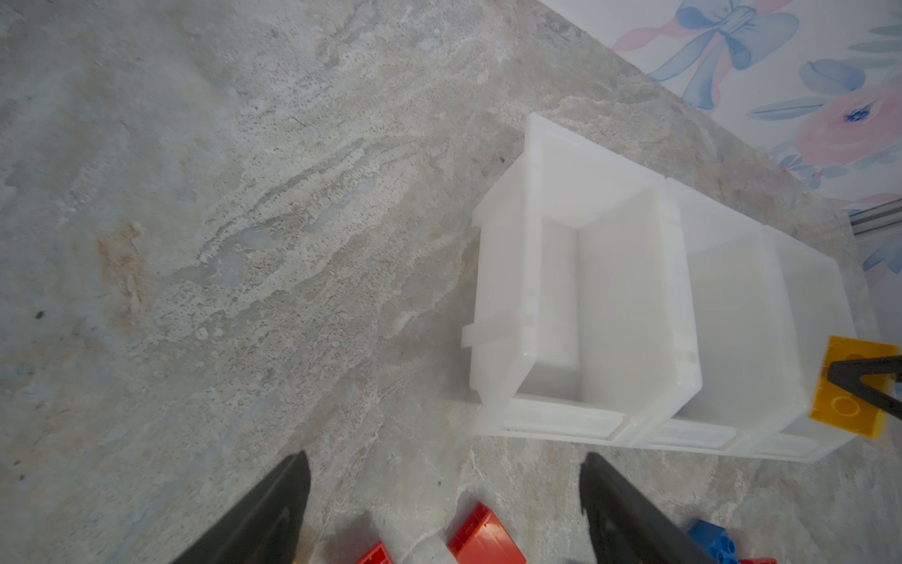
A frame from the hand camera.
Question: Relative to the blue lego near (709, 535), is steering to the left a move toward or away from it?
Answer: away from

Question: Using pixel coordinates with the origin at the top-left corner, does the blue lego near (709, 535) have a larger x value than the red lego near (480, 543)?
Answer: yes

